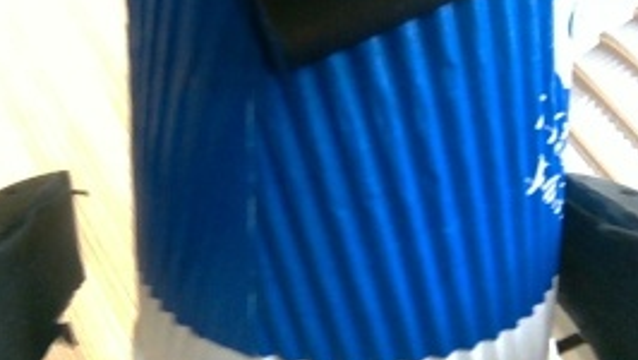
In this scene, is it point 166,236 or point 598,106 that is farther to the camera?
point 598,106

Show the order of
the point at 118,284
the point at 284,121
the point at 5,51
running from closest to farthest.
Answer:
the point at 284,121 < the point at 118,284 < the point at 5,51

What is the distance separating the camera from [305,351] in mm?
61

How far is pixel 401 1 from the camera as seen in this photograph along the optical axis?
42 millimetres

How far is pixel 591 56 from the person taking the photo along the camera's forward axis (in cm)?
22.0

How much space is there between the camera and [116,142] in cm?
21.9

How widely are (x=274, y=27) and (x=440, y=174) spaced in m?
0.023

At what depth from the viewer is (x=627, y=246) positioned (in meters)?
0.086

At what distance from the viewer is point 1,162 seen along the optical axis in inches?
6.61

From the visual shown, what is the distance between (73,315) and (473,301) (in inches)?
5.35

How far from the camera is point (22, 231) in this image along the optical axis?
0.248ft

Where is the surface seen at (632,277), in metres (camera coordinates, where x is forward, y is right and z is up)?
(0.085, 0.048, -0.015)

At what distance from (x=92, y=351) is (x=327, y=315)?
12.5 centimetres

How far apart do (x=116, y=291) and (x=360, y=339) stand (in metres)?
0.138

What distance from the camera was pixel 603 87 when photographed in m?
0.207

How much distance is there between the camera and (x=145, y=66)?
0.057 meters

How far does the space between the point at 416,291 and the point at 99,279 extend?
0.470 ft

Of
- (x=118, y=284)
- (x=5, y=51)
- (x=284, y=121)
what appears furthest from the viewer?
(x=5, y=51)

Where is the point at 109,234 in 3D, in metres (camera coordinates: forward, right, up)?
(0.186, -0.077, -0.020)

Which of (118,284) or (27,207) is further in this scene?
(118,284)

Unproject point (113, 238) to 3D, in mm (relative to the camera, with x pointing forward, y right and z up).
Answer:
(186, -75, -22)

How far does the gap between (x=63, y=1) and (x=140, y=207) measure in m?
0.229

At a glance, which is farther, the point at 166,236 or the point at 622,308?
the point at 622,308
